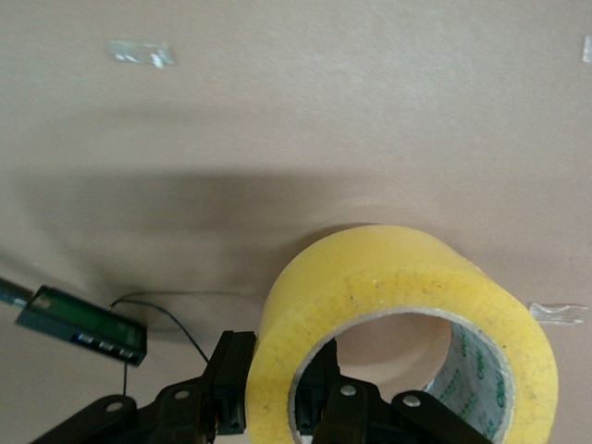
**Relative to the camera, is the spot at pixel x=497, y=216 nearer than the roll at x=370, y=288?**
No

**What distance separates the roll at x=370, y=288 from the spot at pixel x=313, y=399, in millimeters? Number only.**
41

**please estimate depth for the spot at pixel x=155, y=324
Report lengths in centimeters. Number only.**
19.3

